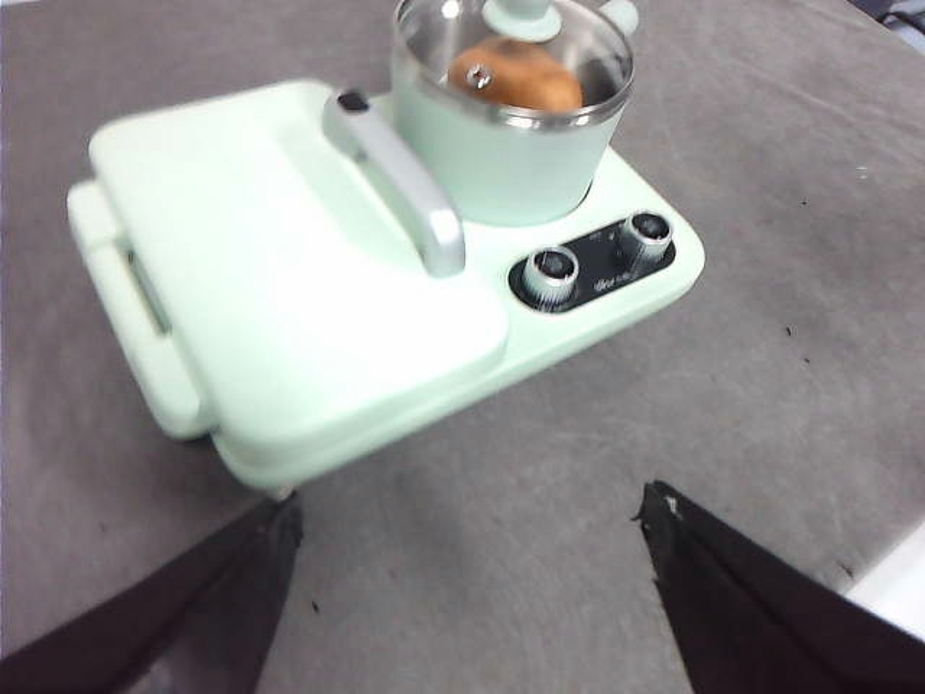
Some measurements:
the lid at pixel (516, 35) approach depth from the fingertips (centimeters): 35.5
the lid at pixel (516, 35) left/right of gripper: right
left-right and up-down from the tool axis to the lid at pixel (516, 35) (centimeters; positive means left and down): (-2.6, -11.0)
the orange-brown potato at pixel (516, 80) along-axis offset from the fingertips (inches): 13.6
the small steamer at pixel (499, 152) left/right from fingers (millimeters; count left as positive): -15
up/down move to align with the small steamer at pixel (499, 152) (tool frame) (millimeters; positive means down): -43
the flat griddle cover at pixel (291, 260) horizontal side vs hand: left
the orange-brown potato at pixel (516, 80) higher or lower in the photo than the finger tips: higher
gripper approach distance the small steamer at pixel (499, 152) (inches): 12.0
